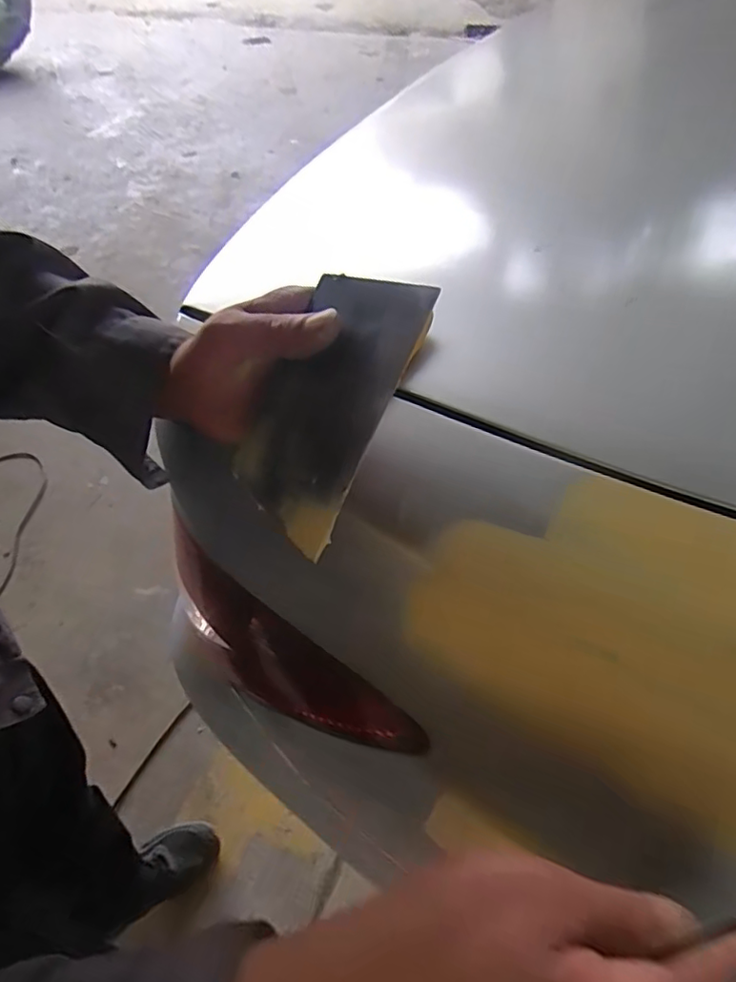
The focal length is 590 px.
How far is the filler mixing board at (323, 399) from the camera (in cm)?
28.2
